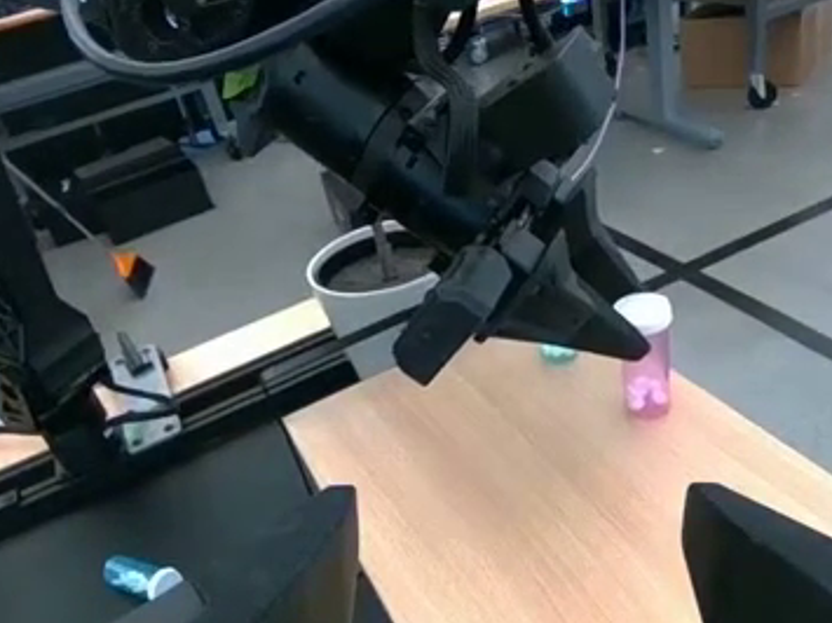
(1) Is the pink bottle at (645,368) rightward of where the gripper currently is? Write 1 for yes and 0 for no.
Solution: 1
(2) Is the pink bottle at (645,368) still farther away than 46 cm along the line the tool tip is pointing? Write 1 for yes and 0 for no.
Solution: 0
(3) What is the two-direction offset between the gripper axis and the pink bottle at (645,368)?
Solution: right 8.7 cm; down 6.8 cm
